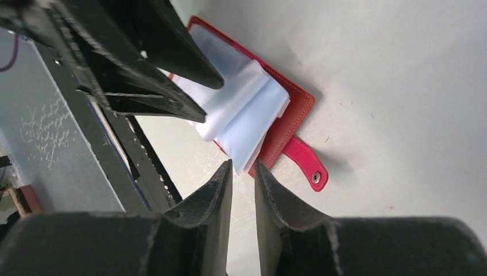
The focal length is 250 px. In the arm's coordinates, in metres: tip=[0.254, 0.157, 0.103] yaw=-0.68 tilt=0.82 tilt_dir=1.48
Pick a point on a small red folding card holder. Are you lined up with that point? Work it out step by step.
Small red folding card holder: at (281, 141)
Where the gripper would land if lowered vertically: (294, 136)
Gap right in the picture ~ -0.012 m
Gap up in the picture ~ -0.006 m
Picture right, in the arm's axes = (cos(yaw), sin(yaw)) = (cos(-0.68), sin(-0.68)) = (0.778, -0.629)
Picture up, in the arm's axes = (-sin(yaw), cos(yaw)) = (0.629, 0.778)
Move = gap right * picture right + gap up * picture up = -0.012 * (0.778, -0.629) + (-0.006) * (0.629, 0.778) = (-0.013, 0.003) m
Goal = tip + move = (0.254, 0.157) + (-0.013, 0.003) = (0.241, 0.160) m
Distance to move = sqrt((-0.013)**2 + 0.003**2) = 0.013 m
Lined up (within 0.02 m)? 0.013 < 0.02, so yes
